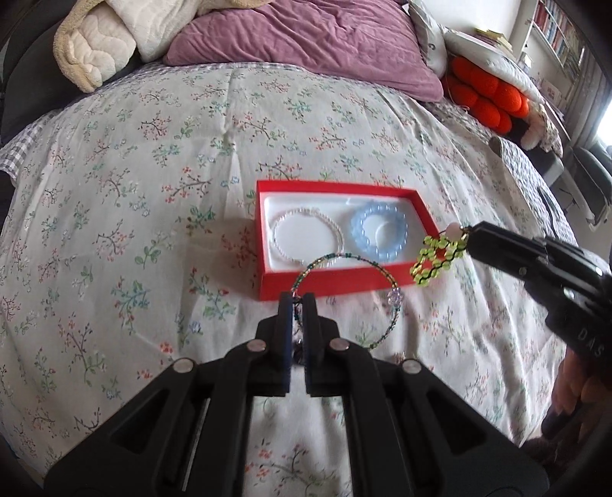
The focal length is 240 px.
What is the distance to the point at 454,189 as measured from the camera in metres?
0.339

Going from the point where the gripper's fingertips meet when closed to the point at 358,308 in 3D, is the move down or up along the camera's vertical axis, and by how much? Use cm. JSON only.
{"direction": "down", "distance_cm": 2.9}

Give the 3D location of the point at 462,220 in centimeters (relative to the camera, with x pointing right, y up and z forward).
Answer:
(26.8, 3.2, 30.9)

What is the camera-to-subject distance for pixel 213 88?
1.048ft

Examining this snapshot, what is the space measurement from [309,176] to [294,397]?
9.49 inches

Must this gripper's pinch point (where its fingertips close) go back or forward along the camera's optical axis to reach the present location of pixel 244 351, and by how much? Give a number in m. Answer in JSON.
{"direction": "back", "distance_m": 0.055}

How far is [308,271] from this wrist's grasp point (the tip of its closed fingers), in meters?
0.034

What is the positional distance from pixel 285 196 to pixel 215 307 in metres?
0.117

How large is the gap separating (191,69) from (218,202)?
0.381 meters

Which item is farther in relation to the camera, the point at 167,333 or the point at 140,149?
the point at 140,149

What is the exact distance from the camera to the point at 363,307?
0.687 ft

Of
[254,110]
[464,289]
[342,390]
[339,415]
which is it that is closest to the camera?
[342,390]

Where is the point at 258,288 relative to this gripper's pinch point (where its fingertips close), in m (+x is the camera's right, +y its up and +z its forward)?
(-0.033, -0.008, 0.075)

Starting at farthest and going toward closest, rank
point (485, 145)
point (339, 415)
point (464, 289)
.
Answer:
point (485, 145)
point (464, 289)
point (339, 415)

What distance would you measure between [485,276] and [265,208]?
1.031 feet

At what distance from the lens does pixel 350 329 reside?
0.644 ft

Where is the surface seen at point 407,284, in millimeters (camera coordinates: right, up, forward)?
(118, -46, 226)

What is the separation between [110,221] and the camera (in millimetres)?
206

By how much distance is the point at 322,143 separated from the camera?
12.78 inches

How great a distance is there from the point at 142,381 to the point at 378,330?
0.699 ft

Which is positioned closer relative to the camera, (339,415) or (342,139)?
(339,415)

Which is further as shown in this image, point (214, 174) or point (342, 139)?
point (342, 139)

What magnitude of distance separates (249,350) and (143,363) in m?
0.142

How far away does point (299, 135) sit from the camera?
0.320 metres

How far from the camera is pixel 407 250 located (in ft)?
0.706

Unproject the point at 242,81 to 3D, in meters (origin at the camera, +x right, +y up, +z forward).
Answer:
(-0.095, 0.282, 0.341)

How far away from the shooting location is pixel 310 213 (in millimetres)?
216
